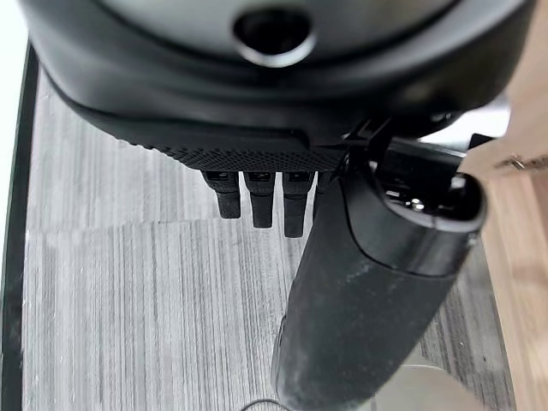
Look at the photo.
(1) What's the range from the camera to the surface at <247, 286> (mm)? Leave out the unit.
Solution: 655
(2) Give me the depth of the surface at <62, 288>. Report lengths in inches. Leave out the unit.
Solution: 25.7
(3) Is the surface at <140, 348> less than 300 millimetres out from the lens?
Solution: no
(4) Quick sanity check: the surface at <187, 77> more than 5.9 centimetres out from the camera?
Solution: no
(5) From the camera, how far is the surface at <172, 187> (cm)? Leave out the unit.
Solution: 71.2
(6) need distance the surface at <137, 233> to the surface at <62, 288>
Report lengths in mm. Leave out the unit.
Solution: 222
